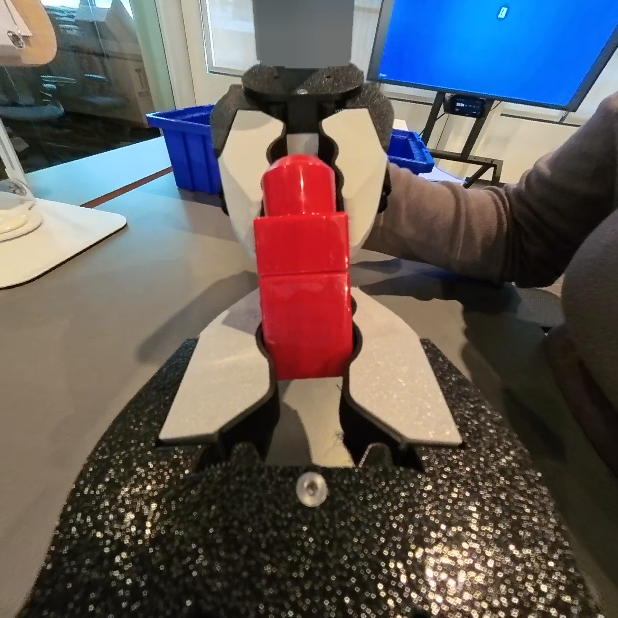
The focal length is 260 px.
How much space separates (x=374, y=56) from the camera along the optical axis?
2.056m

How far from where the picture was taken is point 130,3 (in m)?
2.771

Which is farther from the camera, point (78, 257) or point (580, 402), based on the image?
point (78, 257)

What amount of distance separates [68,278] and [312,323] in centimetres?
29.3

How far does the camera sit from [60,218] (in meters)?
0.330

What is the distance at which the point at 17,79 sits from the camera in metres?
2.224

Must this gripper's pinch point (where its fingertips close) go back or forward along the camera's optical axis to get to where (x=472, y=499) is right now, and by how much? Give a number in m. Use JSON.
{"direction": "back", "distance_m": 0.092}

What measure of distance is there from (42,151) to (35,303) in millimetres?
3559

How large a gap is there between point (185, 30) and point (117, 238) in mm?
4525

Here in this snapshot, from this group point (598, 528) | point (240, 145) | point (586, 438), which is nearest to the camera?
point (240, 145)

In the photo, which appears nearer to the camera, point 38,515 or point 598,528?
point 38,515

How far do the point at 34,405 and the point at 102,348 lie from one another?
50 mm

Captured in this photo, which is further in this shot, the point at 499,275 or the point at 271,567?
the point at 499,275

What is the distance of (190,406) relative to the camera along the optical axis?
6.9 cm

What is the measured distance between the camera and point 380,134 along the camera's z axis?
0.422 ft

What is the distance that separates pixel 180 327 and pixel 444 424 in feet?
0.712

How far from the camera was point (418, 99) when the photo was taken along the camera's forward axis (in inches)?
123.59

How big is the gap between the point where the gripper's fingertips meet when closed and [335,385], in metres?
0.091

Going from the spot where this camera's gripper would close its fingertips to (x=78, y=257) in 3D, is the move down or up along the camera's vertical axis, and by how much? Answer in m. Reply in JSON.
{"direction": "up", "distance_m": 0.047}

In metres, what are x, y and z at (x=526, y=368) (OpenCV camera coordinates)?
(0.197, 0.053, 0.235)

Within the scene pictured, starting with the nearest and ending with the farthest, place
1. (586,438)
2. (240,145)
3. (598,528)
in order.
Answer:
(240,145) → (598,528) → (586,438)

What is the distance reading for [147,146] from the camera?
2.022 feet

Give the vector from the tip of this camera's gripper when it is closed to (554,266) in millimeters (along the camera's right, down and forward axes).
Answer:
(262, -36, 133)

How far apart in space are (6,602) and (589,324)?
0.352 meters

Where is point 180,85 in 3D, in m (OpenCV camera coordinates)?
(-1.637, -2.847, 3.302)

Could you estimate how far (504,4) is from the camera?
1776 mm

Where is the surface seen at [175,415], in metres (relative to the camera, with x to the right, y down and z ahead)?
(-0.034, 0.027, 0.067)
